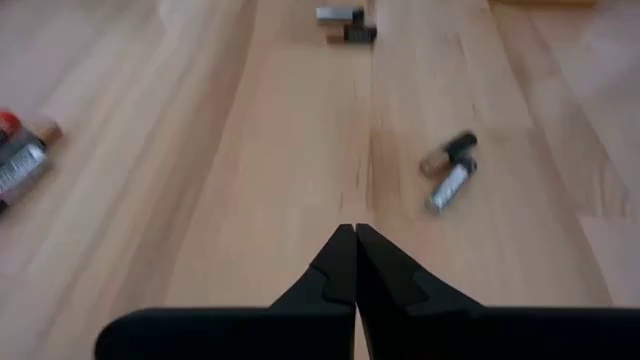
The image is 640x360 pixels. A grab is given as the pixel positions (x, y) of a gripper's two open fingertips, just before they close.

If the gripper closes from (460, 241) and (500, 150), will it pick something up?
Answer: No

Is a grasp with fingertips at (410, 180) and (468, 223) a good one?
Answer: Yes

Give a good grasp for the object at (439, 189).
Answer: [[413, 150], [478, 193]]

